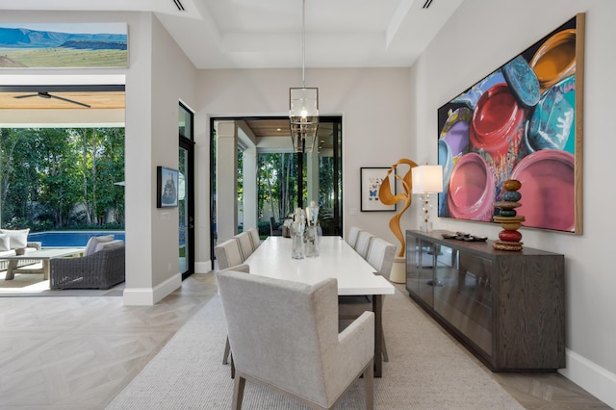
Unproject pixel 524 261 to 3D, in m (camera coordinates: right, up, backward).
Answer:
(1.40, -0.36, -1.94)

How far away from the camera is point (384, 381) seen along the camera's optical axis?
1.92 metres

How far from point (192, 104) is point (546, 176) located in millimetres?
4734

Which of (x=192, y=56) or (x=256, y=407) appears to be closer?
(x=256, y=407)

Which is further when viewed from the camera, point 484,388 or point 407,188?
point 407,188

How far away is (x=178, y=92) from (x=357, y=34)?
2763 mm

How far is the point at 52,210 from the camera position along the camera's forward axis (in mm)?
8680

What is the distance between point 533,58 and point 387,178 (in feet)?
7.93

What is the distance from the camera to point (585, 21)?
1839 mm

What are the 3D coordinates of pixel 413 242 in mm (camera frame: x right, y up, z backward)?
(1212, -426, -3451)

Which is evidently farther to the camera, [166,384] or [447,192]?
[447,192]

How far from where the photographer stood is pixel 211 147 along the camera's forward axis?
17.0ft

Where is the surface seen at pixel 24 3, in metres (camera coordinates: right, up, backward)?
(-3.15, 2.24, -3.34)

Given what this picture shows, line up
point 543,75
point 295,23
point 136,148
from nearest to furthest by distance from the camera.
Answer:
point 543,75 < point 136,148 < point 295,23

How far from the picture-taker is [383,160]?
5.06 metres

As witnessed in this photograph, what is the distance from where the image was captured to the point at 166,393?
1812mm

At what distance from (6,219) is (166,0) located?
8390mm

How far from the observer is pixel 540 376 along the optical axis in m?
1.96

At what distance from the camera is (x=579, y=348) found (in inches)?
73.3

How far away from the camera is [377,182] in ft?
16.5

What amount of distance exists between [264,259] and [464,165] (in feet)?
7.69

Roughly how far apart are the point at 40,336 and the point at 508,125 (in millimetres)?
4410

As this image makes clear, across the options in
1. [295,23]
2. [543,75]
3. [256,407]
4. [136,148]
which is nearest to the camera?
[256,407]
